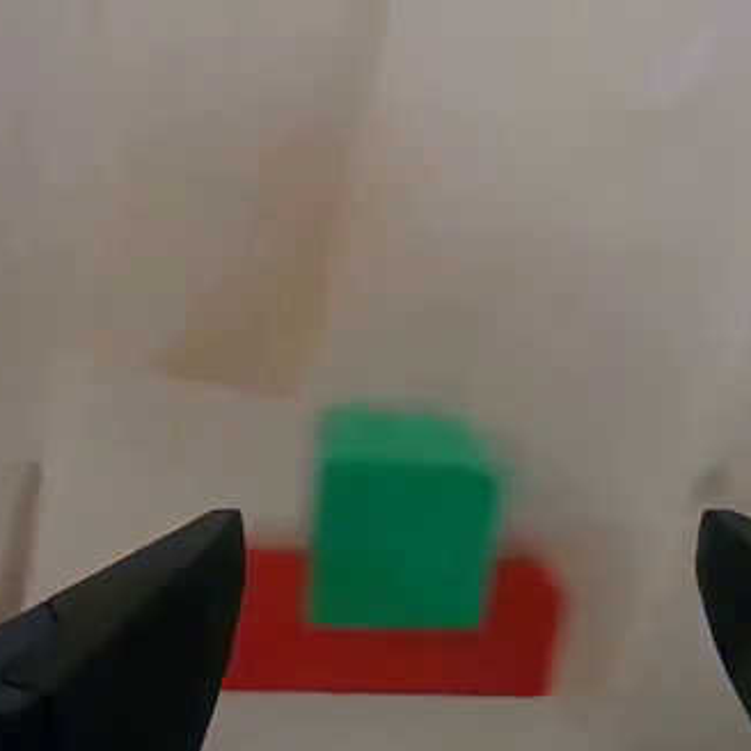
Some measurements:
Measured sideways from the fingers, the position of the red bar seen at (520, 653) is 1.6 centimeters right.
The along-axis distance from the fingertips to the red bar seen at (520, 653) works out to 4.9 centimeters.
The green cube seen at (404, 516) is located 2.9 centimeters from the end effector's fingertips.
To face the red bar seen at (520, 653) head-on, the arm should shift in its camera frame down.
